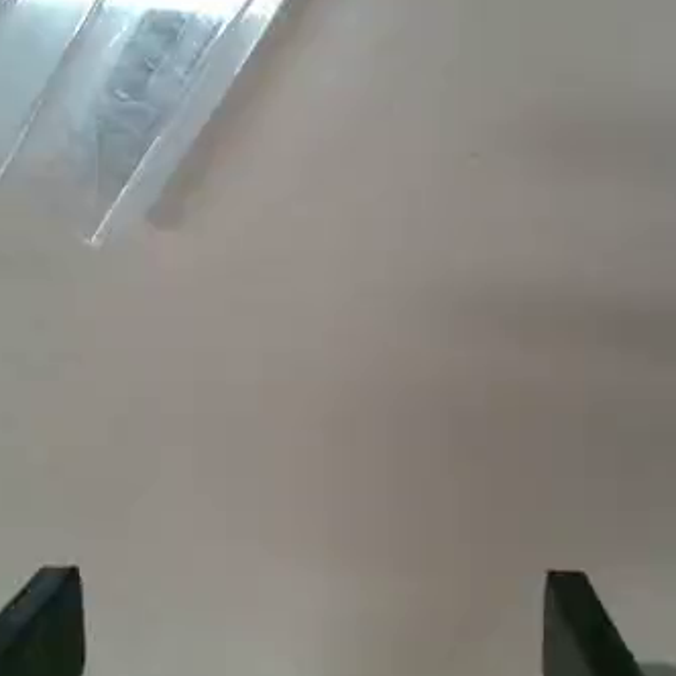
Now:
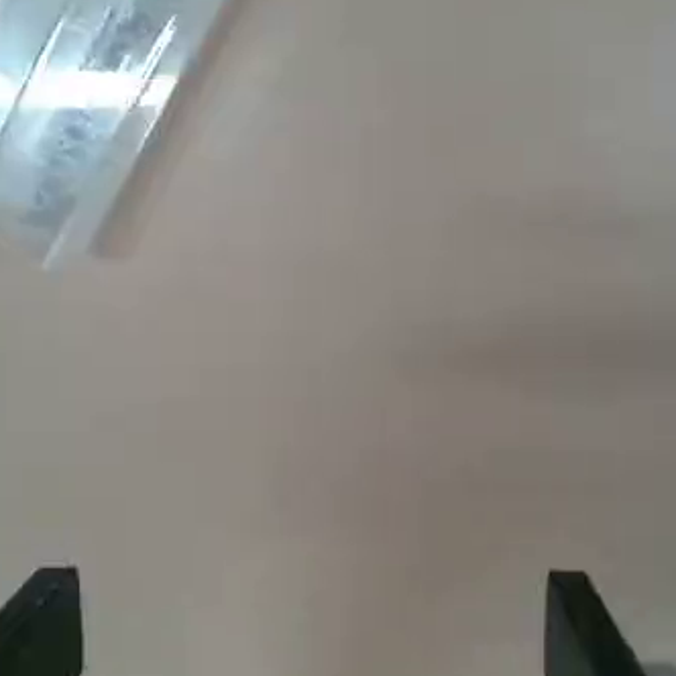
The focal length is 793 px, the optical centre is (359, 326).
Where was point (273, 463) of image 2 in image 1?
[333, 472]
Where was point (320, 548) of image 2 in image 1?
[375, 567]
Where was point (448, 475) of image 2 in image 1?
[529, 509]
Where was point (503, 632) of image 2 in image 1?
out of view
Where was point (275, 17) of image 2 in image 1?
out of view
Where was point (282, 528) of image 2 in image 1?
[335, 541]
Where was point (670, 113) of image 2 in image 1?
out of view
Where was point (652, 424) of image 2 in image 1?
out of view
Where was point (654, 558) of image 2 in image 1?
out of view
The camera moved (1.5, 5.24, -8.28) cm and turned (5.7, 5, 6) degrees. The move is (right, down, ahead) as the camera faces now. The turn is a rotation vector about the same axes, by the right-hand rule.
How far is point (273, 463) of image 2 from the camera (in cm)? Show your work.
In image 1: (333, 472)
Lens distortion: small
Corrected for the turn = (333, 472) rotated by (-5.7, -5, -6) degrees = (282, 562)
Disparity in y = 562 − 463 = 99 px
Pixels from centre = 562 − 326 = 236 px
Depth = (focal length × move down − pixels from centre × move ahead) / disparity = (793 × 5.24 − 236 × (-8.28)) / 99 = (4155.32 − (-1954.08)) / 99 = 6109.4 / 99 = 61.7 cm
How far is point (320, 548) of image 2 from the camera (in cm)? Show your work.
In image 1: (375, 567)
Lens distortion: small
Corrected for the turn = (375, 567) rotated by (-5.7, -5, -6) degrees = (335, 657)
Disparity in y = 657 − 548 = 109 px
Pixels from centre = 657 − 326 = 331 px
Depth = (focal length × move down − pixels from centre × move ahead) / disparity = (793 × 5.24 − 331 × (-8.28)) / 109 = (4155.32 − (-2740.68)) / 109 = 6896 / 109 = 63.3 cm
